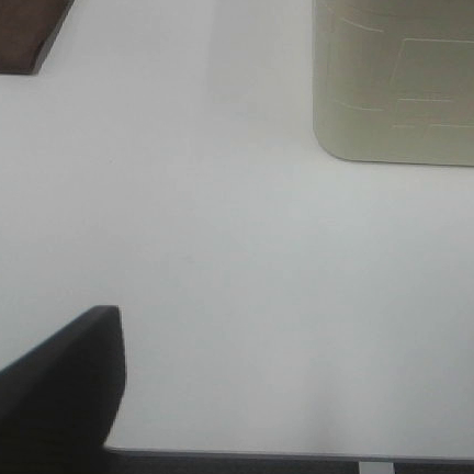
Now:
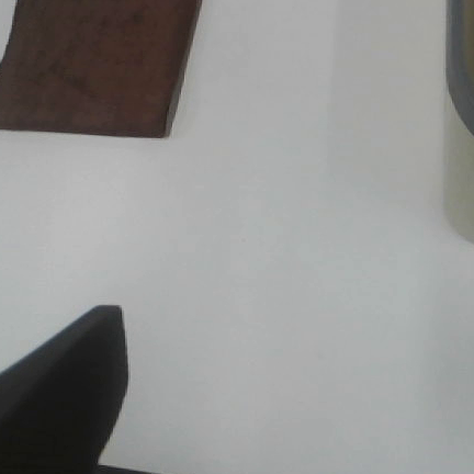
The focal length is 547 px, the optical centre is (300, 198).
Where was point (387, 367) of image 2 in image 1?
[261, 267]
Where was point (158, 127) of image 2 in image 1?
[26, 61]
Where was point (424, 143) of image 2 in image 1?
[294, 87]
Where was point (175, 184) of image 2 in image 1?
[38, 113]
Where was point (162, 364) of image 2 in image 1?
[1, 279]
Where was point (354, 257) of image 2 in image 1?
[228, 174]
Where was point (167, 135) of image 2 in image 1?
[35, 72]
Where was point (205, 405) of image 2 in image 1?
[50, 317]
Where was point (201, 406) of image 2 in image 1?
[44, 319]
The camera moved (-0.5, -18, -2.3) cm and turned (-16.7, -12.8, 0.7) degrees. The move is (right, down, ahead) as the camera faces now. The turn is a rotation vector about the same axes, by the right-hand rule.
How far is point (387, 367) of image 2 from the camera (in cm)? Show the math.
Same point in image 1: (261, 267)
Lens distortion: small
Corrected for the turn = (261, 267) rotated by (16.7, 12.8, -0.7) degrees = (385, 105)
Parallax in y = 105 - 367 = -262 px
Pixels from centre = 105 - 198 = -93 px
Depth = (focal length · move down - pixels from centre · move ahead) / parallax = (547 · (-18) - (-93) · (-2.3)) / (-262) = (-9846 - 213.9) / (-262) = -10059.9 / (-262) = 38.4 cm
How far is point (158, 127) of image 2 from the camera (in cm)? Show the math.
Same point in image 1: (26, 61)
Lens distortion: small
Corrected for the turn = (26, 61) rotated by (16.7, 12.8, -0.7) degrees = (141, -104)
Parallax in y = -104 - 127 = -231 px
Pixels from centre = -104 - 198 = -302 px
Depth = (focal length · move down - pixels from centre · move ahead) / parallax = (547 · (-18) - (-302) · (-2.3)) / (-231) = (-9846 - 694.6) / (-231) = -10540.6 / (-231) = 45.6 cm
